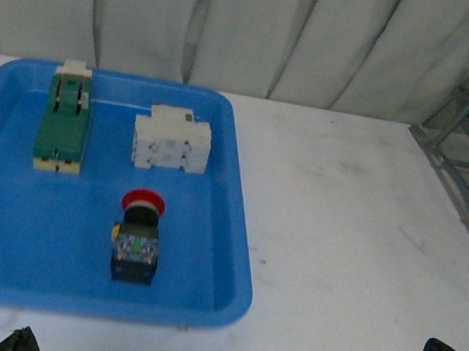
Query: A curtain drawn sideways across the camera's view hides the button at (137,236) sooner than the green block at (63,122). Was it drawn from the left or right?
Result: Right.
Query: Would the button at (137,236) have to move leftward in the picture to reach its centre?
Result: No.
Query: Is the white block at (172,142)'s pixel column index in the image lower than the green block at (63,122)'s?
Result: No.
